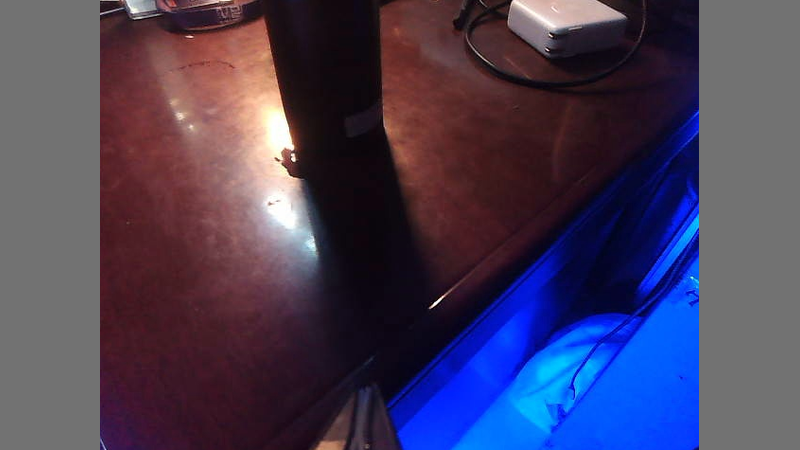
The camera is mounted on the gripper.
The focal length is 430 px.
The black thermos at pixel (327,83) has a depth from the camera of 24.7 centimetres.
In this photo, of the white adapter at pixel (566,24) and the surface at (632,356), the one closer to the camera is the white adapter at pixel (566,24).
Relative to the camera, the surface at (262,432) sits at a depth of 16.3 centimetres.
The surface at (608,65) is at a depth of 37.4 centimetres.
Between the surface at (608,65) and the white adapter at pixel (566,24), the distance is 5.1 centimetres.
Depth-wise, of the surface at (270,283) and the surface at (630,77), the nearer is the surface at (270,283).
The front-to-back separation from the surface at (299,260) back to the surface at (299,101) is 3.6 centimetres.
